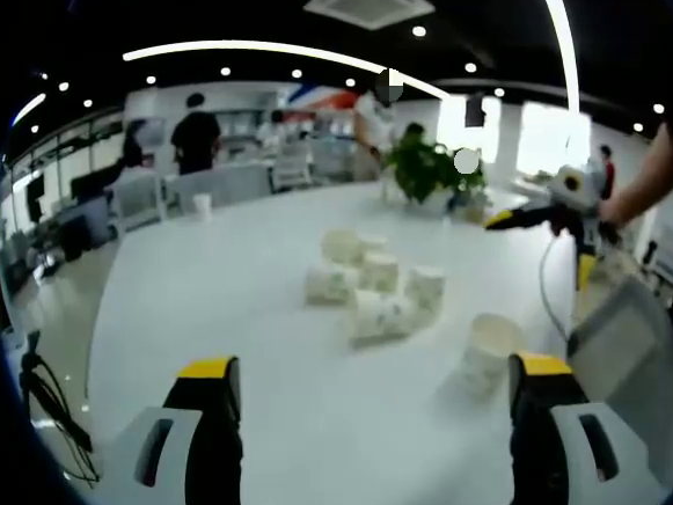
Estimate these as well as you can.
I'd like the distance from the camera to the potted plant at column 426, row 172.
76.6 centimeters.
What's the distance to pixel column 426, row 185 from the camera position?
80.3 centimeters.
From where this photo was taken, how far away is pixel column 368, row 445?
19.0 centimeters.
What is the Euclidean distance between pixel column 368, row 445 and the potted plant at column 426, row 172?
79.1 centimeters.
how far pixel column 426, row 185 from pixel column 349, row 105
527.7 centimeters.
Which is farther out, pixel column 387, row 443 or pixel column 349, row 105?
Pixel column 349, row 105.
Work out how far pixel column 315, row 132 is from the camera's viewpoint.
466.4 centimeters.
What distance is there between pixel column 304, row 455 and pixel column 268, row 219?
74.3 centimeters.
